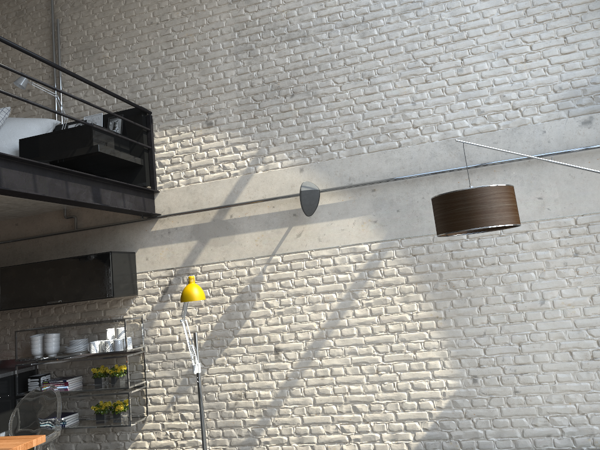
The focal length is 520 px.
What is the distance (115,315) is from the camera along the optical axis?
5.20 meters

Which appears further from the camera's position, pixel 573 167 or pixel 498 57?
pixel 498 57

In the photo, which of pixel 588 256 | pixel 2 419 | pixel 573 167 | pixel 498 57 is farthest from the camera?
pixel 2 419

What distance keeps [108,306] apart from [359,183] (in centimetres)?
278

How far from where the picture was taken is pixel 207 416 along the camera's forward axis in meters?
4.85

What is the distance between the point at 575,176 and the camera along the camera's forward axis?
4.10 m

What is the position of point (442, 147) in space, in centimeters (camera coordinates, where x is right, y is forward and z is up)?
(122, 441, 67)

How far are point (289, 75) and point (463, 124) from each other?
1.67m

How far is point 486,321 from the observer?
167 inches

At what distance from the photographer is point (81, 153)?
4500 mm

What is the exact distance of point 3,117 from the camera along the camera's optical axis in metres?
5.03

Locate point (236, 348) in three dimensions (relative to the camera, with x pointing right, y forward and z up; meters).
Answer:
(-0.57, 4.81, -1.12)

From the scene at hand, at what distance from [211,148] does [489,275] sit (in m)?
2.78

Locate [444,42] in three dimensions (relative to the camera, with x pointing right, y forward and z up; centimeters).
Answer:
(127, 446, 160)

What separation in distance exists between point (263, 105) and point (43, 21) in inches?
116

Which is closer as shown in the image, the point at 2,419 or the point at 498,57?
the point at 498,57

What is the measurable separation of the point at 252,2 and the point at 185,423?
13.4 feet

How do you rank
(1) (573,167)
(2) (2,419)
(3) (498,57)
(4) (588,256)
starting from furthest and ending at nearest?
(2) (2,419) → (3) (498,57) → (4) (588,256) → (1) (573,167)

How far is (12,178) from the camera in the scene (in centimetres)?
349

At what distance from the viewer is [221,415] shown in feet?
15.8

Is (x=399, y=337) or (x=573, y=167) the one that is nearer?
(x=573, y=167)

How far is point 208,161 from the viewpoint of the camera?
5026 millimetres

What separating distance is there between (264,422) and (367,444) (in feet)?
2.99
